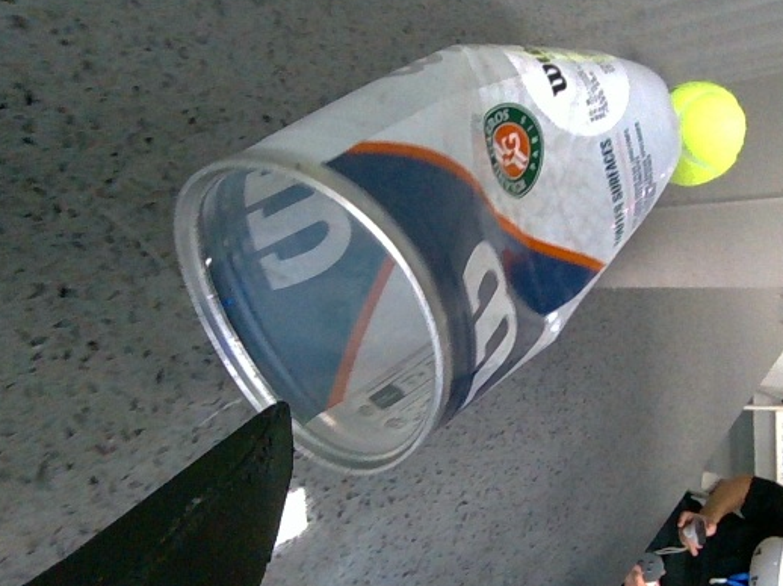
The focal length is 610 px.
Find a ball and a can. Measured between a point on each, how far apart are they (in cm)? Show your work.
Ball: at (709, 109), depth ~ 37.6 cm
Can: at (393, 249), depth ~ 11.1 cm
Gap in the image plane ~ 19.5 cm
Depth gap = 37.6 - 11.1 = 26.5 cm
Straight-line distance = sqrt(gap in the image plane**2 + depth gap**2) = sqrt(19.5**2 + 26.5**2) = 32.9 cm
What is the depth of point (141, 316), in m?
0.138
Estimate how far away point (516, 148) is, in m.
0.153
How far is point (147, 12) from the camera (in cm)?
13.9
